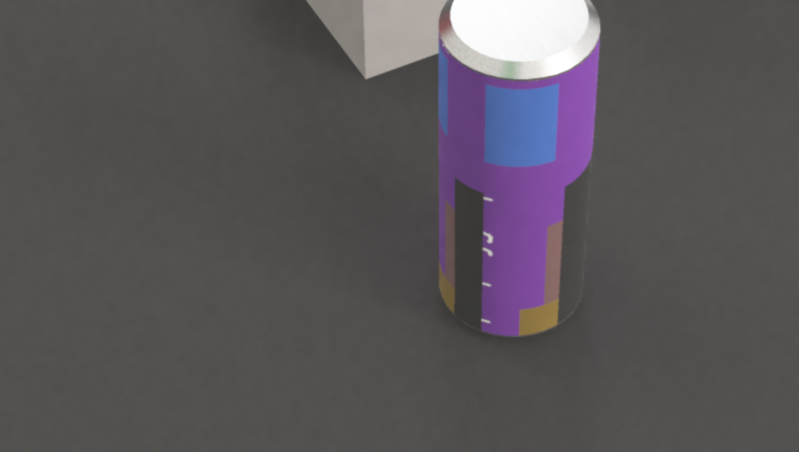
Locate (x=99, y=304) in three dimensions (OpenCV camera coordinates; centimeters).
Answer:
(-11.1, 2.9, 82.1)

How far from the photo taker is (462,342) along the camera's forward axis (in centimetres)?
80.5

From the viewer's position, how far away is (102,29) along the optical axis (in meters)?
0.927

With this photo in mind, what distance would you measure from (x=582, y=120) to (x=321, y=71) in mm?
195

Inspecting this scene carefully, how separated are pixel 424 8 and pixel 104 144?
0.139m

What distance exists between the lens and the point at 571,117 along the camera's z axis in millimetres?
731

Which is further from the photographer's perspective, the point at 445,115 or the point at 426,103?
the point at 426,103

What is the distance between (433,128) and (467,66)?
0.169m

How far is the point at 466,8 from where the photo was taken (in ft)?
2.390

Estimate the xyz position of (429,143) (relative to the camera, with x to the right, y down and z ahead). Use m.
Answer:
(0.012, -0.033, 0.877)

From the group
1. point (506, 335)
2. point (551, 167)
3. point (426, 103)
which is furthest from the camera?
point (426, 103)

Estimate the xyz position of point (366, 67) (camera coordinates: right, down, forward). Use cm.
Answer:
(-1.4, -6.4, 89.9)

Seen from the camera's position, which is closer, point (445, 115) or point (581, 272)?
point (445, 115)

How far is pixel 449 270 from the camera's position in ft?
2.608

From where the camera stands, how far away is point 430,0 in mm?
891

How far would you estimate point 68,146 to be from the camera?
879 millimetres

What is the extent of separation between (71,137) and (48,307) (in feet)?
0.295

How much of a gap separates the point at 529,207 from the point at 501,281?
0.038 m

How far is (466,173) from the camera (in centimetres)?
75.0

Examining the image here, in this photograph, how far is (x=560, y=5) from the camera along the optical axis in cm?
72.9

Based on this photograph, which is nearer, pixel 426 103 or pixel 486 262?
pixel 486 262

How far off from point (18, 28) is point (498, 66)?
29.1cm

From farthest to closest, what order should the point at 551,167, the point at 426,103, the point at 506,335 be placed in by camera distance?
the point at 426,103, the point at 506,335, the point at 551,167
